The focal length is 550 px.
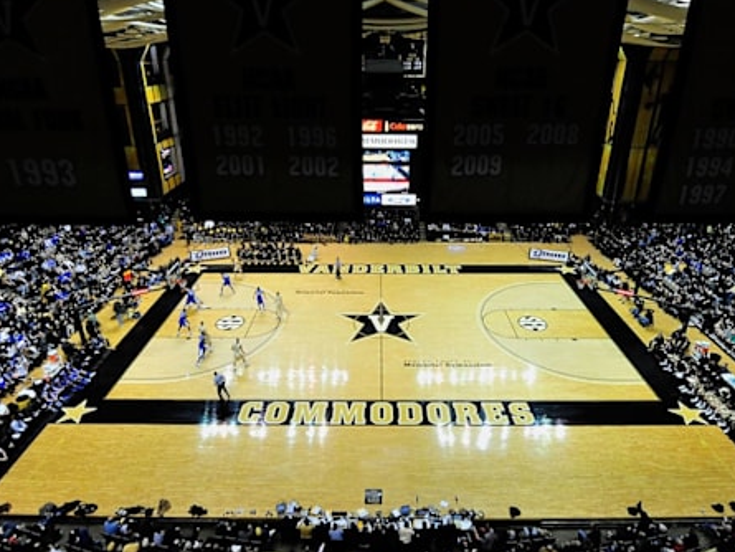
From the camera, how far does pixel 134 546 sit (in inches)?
575

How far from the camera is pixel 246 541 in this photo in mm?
15088

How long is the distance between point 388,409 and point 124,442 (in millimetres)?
9556

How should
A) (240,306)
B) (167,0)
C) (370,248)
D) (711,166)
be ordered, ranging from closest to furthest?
(167,0)
(711,166)
(240,306)
(370,248)

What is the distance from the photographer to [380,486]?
56.6ft

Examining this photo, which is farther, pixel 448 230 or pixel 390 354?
pixel 448 230

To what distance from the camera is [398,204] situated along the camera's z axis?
31.4 metres

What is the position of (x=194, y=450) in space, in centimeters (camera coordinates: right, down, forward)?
(-600, 605, 1906)

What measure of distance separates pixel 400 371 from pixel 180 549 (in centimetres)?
1136

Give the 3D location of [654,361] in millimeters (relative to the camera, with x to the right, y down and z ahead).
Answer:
(12784, 3786, 24279)

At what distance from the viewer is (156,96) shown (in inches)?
707

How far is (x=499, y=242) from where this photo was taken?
39.7 m

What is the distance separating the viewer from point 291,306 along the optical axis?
97.2 ft

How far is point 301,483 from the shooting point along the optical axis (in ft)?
57.4

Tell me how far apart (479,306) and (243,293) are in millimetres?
13212

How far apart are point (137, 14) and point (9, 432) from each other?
14963 mm

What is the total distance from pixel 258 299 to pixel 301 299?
252cm

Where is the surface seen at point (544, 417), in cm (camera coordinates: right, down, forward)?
(667, 533, 2058)

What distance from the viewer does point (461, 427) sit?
65.7 feet

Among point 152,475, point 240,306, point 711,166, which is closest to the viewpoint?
point 711,166

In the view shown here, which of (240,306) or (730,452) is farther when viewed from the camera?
(240,306)

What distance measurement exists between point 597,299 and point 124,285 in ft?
87.4

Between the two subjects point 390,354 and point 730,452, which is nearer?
point 730,452
